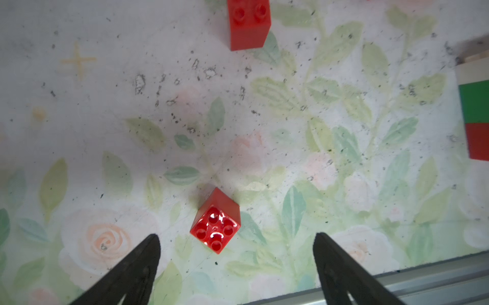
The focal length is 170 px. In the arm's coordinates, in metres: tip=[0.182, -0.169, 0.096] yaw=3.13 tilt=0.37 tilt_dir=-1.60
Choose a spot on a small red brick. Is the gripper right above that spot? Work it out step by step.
Small red brick: at (216, 227)
Spot straight below the gripper: (238, 189)
Gap right in the picture ≈ -0.020 m
Gap up in the picture ≈ -0.019 m
Picture right, in the arm's axes = (cos(yaw), sin(yaw)) = (cos(3.13), sin(3.13)) = (-1.000, 0.012)
Picture up, in the arm's axes = (-sin(yaw), cos(yaw)) = (-0.012, -1.000)
Move = gap right · picture right + gap up · picture up = -0.020 · (-1.000, 0.012) + (-0.019) · (-0.012, -1.000) = (0.020, 0.019) m
New position = tip + move = (0.182, -0.169) + (0.020, 0.019) = (0.202, -0.150) m
Distance to move = √(0.020² + 0.019²) = 0.028 m
Lined up (within 0.02 m)? 0.028 ≥ 0.02, so no
